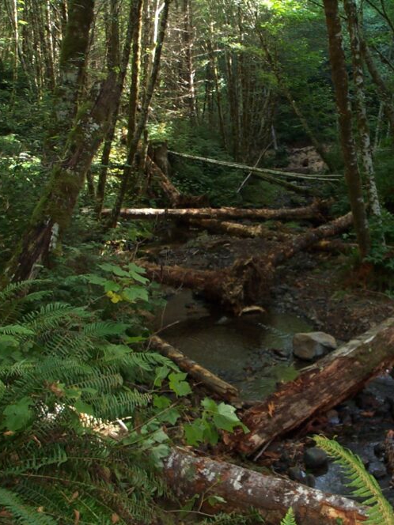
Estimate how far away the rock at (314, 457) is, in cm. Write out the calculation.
Endpoints: (303, 458), (328, 458)
True size ≈ 24.8 cm
Size in pixels = 328 - 303 = 25 px
Focal length ≈ 510 px
Depth = focal length · true size / size in pixels = 510 · 24.8 / 25 = 505.9 cm
